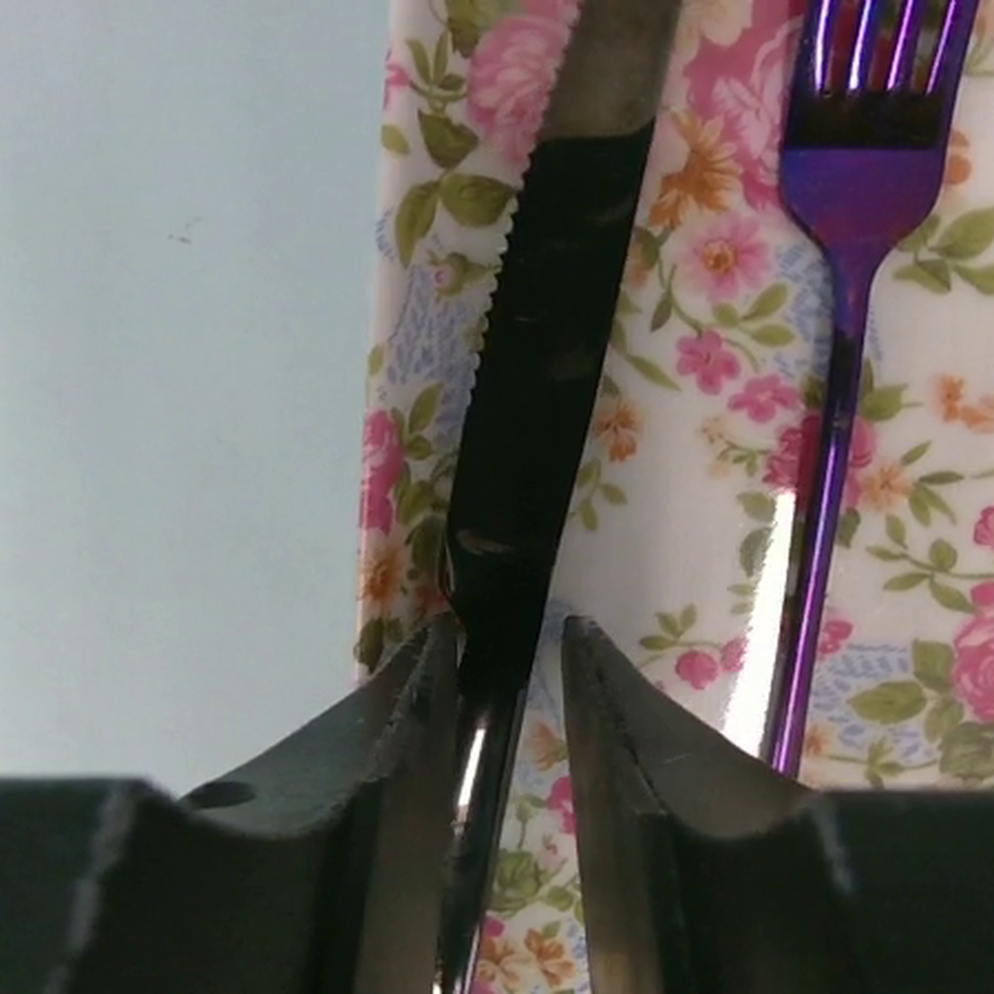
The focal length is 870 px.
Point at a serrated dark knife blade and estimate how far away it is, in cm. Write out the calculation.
Location: (573, 226)
Endpoints: (448, 507), (561, 531)
Size in pixels = √((561 - 448)² + (531 - 507)²) = 116 px
True size ≈ 1.9 cm
Distance = focal length × true size / size in pixels = 870 × 1.9 / 116 = 14.2 cm
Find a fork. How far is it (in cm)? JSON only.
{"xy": [871, 109], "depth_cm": 12.1}
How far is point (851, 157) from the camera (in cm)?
12.3
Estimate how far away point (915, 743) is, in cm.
15.2
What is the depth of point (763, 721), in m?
0.152
